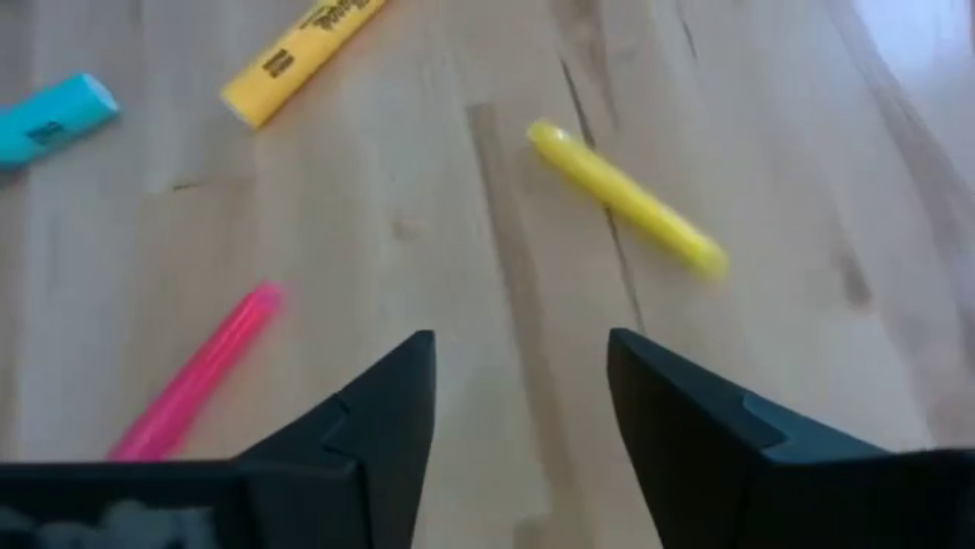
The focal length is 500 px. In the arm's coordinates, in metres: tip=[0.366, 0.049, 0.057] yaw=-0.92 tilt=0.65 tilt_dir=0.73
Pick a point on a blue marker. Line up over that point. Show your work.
Blue marker: at (72, 105)
Where the gripper would land: (526, 379)
Offset right in the picture ≈ -0.176 m
Offset up in the picture ≈ 0.101 m
Picture right, in the arm's axes = (cos(yaw), sin(yaw)) = (cos(-0.92), sin(-0.92)) = (0.606, -0.796)
Picture up, in the arm's axes = (-sin(yaw), cos(yaw)) = (0.796, 0.606)
Move = offset right × picture right + offset up × picture up = -0.176 × (0.606, -0.796) + 0.101 × (0.796, 0.606) = (-0.026, 0.201) m
Target = tip + move = (0.366, 0.049) + (-0.026, 0.201) = (0.340, 0.250) m
Distance to move = √((-0.026)² + 0.201²) = 0.203 m
Already lined up (within 0.02 m)? 0.203 ≥ 0.02, so no
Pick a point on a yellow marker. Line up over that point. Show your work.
Yellow marker: at (611, 185)
Where the gripper would land: (526, 379)
Offset right in the picture ≈ 0.033 m
Offset up in the picture ≈ 0.071 m
Picture right, in the arm's axes = (cos(yaw), sin(yaw)) = (cos(-0.92), sin(-0.92)) = (0.606, -0.796)
Picture up, in the arm's axes = (-sin(yaw), cos(yaw)) = (0.796, 0.606)
Move = offset right × picture right + offset up × picture up = 0.033 × (0.606, -0.796) + 0.071 × (0.796, 0.606) = (0.077, 0.017) m
Target = tip + move = (0.366, 0.049) + (0.077, 0.017) = (0.443, 0.066) m
Distance to move = √(0.077² + 0.017²) = 0.079 m
Already lined up (within 0.02 m)? 0.079 ≥ 0.02, so no
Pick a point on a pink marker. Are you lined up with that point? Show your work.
Pink marker: at (150, 441)
Where the gripper would land: (526, 379)
Offset right in the picture ≈ -0.129 m
Offset up in the picture ≈ -0.022 m
Picture right, in the arm's axes = (cos(yaw), sin(yaw)) = (cos(-0.92), sin(-0.92)) = (0.606, -0.796)
Picture up, in the arm's axes = (-sin(yaw), cos(yaw)) = (0.796, 0.606)
Move = offset right × picture right + offset up × picture up = -0.129 × (0.606, -0.796) + (-0.022) × (0.796, 0.606) = (-0.096, 0.089) m
Target = tip + move = (0.366, 0.049) + (-0.096, 0.089) = (0.270, 0.138) m
Distance to move = √((-0.096)² + 0.089²) = 0.131 m
Lined up (within 0.02 m)? 0.131 ≥ 0.02, so no
